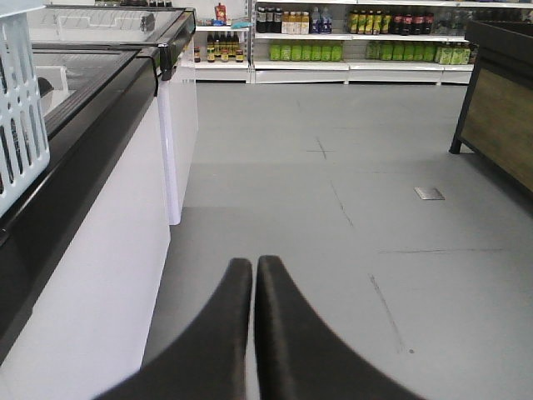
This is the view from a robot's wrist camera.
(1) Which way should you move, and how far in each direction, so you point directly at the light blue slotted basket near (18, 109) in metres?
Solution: left by 0.183 metres and up by 0.005 metres
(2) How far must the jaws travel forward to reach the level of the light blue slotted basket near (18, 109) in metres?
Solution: 0.226 metres
